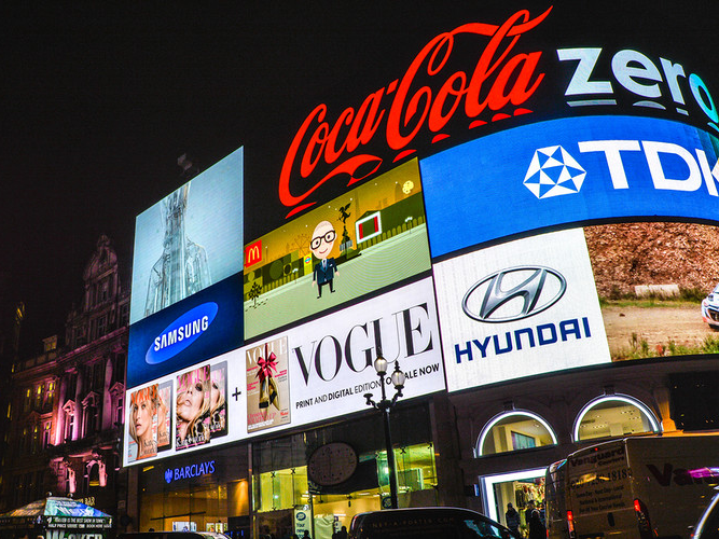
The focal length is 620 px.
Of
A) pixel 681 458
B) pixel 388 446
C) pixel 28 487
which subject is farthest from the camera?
pixel 28 487

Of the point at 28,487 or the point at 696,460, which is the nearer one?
the point at 696,460

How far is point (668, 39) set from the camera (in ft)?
93.2

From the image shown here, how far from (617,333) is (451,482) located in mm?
8339

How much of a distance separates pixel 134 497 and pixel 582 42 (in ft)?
115

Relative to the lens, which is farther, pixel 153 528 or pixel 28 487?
pixel 28 487

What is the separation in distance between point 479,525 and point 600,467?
258cm

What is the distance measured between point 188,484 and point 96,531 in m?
9.31

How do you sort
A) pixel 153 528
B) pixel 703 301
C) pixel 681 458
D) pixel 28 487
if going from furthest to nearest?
pixel 28 487 > pixel 153 528 > pixel 703 301 > pixel 681 458

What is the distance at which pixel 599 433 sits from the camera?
70.8 ft

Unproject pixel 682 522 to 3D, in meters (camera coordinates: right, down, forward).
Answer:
(5.26, 4.11, 9.96)

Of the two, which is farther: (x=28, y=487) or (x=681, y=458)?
(x=28, y=487)

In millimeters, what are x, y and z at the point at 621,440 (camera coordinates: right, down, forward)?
(4627, 3018, 10847)

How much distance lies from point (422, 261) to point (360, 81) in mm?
12353

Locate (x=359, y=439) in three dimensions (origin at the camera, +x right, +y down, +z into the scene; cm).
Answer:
(0, 749, 2737)

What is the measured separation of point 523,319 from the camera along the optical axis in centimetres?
2266

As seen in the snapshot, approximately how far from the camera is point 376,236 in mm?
28505

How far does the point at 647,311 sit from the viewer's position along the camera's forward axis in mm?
21503

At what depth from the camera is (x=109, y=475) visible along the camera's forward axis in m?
48.4

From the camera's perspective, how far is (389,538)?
440 inches

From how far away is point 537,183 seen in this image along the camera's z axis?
78.8ft

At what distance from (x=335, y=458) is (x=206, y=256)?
15.8 metres

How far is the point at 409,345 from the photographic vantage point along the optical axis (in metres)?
25.7
